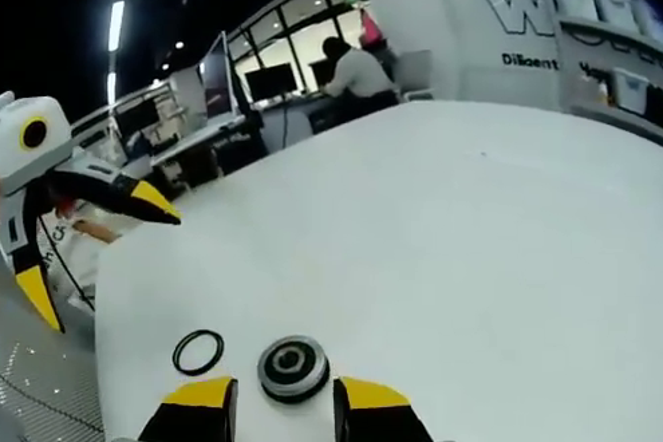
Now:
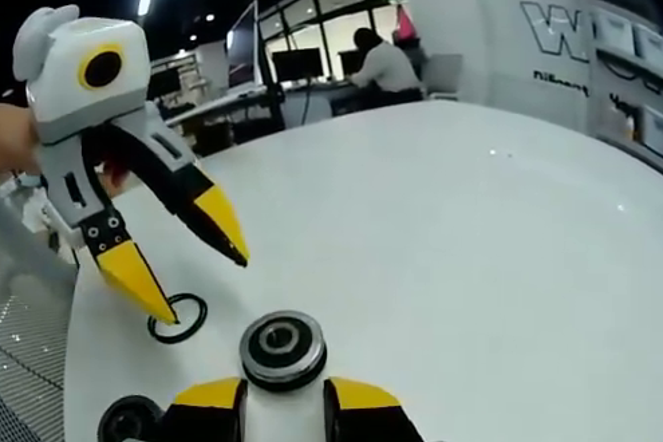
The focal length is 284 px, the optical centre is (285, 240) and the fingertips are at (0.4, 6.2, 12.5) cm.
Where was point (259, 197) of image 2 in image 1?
[250, 226]
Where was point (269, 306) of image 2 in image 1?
[277, 332]
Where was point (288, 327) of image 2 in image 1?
[295, 350]
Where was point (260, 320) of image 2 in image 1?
[272, 347]
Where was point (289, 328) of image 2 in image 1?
[296, 351]
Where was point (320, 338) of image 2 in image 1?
[322, 355]
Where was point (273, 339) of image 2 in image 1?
[284, 361]
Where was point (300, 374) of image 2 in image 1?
[308, 387]
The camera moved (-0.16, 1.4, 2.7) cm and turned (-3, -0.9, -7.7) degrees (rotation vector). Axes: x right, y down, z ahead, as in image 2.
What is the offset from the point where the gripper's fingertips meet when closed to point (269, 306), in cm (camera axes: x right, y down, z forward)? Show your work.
In image 1: (277, 332)
Lens distortion: small
Without the rotation = (277, 332) rotated by (3, 0.9, 7.7) degrees = (270, 314)
Parallax in y = 314 − 306 = 8 px, too small to triangulate
Depth ≈ 18.1 cm
Right of the camera = (x − centre x) × depth ÷ focal length = (269 − 285) × 18.1 ÷ 284 = -1.0 cm
Down from the camera = (y − centre y) × depth ÷ focal length = (306 − 240) × 18.1 ÷ 284 = 4.2 cm
From the fingertips = (right, down, depth) − fingertips = (-1.0, 4.2, 18.1) − (0.4, 6.2, 12.5) = (-1.4, -2.0, 5.6) cm
Between the fingers? no
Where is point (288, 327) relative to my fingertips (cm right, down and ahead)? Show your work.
In image 1: (295, 350)
Lens distortion: small
Without the rotation = (295, 350) rotated by (3, 0.9, 7.7) degrees = (286, 334)
Parallax in y = 334 − 327 = 7 px, too small to triangulate
Depth ≈ 13.7 cm
Right of the camera = (x − centre x) × depth ÷ focal length = (288 − 285) × 13.7 ÷ 284 = 0.1 cm
Down from the camera = (y − centre y) × depth ÷ focal length = (327 − 240) × 13.7 ÷ 284 = 4.2 cm
From the fingertips = (right, down, depth) − fingertips = (0.1, 4.2, 13.7) − (0.4, 6.2, 12.5) = (-0.3, -2.0, 1.2) cm
Between the fingers? no
